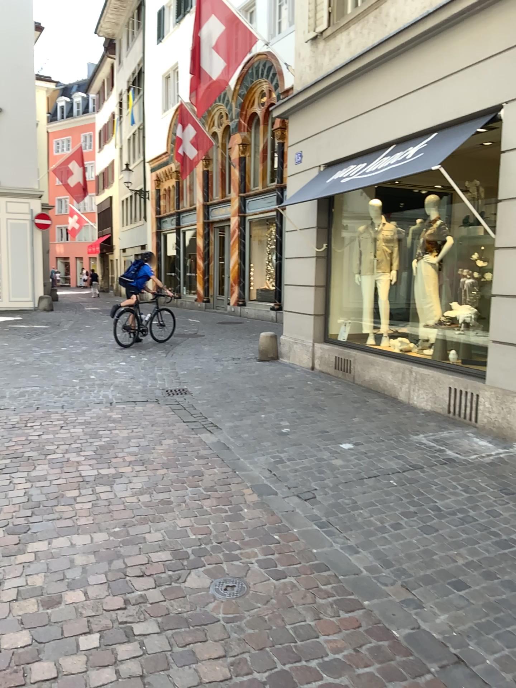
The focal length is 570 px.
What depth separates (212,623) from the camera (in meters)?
2.40

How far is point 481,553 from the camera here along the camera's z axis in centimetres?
308

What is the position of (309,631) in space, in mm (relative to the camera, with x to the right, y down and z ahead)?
(208, 1203, 2389)

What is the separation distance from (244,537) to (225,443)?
1705 millimetres

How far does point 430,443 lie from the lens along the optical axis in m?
4.79

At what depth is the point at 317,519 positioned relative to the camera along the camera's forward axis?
3479 mm

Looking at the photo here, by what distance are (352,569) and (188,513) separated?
3.50ft

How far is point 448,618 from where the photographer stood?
2.53m

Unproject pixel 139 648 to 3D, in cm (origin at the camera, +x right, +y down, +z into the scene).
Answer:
(-46, 118, 223)

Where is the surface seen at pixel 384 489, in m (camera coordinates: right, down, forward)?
(0.85, 1.00, 3.92)

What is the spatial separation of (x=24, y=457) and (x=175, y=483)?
127 cm

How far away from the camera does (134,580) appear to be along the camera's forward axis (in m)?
2.69

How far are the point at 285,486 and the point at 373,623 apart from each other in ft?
5.05

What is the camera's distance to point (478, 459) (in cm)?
441

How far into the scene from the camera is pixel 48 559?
2.87 metres

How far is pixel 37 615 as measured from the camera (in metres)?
2.41
